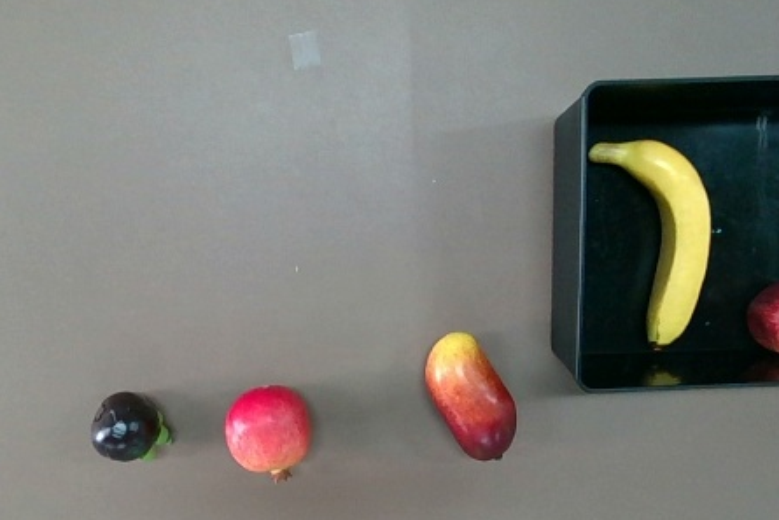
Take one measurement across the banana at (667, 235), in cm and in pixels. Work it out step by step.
Real span ≈ 15.8 cm
Edges: (636, 140), (692, 311)
Span in pixels = √((692 - 636)² + (311 - 140)²) = 180 px
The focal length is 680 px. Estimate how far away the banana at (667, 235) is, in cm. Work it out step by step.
Distance from the camera = focal length · real span / span in pixels = 680 · 15.8 / 180 = 59.7 cm
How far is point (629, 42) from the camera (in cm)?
59.0
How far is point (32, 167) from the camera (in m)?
0.606
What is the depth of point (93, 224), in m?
0.615
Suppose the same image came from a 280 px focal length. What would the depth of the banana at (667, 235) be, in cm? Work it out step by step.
Distance from the camera = focal length · real span / span in pixels = 280 · 15.8 / 180 = 24.6 cm
